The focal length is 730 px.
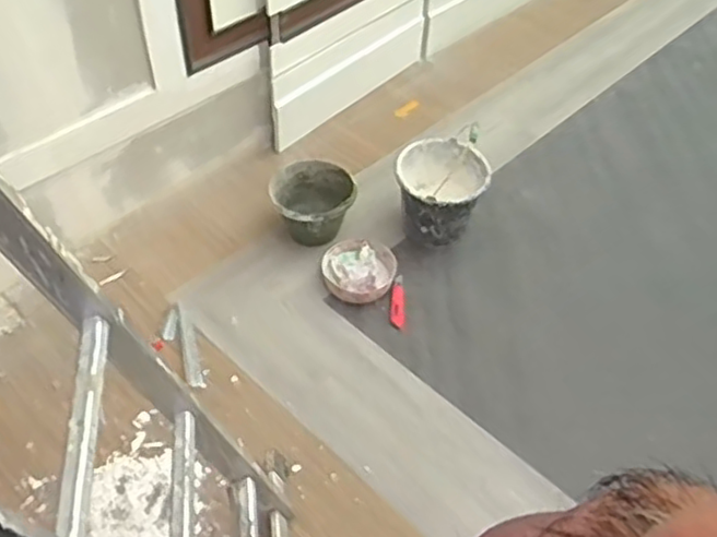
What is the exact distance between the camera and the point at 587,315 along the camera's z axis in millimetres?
1962

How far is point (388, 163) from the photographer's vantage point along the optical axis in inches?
83.40

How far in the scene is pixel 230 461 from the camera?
1.309 metres

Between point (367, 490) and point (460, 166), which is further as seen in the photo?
point (460, 166)

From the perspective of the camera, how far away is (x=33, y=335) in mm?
1830

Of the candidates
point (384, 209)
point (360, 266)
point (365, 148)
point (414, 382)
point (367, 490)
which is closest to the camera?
point (367, 490)

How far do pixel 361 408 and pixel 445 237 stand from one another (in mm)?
577

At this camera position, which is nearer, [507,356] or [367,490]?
[367,490]

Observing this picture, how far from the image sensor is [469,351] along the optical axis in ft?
6.246

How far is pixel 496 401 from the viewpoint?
1.842 meters

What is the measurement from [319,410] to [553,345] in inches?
26.17

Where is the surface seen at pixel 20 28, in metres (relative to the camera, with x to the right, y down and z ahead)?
(-0.714, -0.506, 1.536)

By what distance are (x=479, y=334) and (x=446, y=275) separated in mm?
185

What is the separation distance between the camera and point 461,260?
201.5 centimetres

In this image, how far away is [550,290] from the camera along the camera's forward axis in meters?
2.013

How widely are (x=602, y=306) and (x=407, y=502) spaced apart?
79.5 centimetres

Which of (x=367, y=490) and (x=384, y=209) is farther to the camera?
(x=384, y=209)

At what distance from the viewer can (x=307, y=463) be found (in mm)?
1608

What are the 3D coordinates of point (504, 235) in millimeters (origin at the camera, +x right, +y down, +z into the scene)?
(425, -97, 2112)

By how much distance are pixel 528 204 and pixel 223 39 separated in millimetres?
991

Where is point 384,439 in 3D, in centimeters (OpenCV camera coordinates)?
(5.8, 38.6, 163.6)

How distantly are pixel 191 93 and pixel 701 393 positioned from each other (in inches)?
60.29

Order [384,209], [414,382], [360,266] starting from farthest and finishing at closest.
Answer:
[384,209]
[360,266]
[414,382]
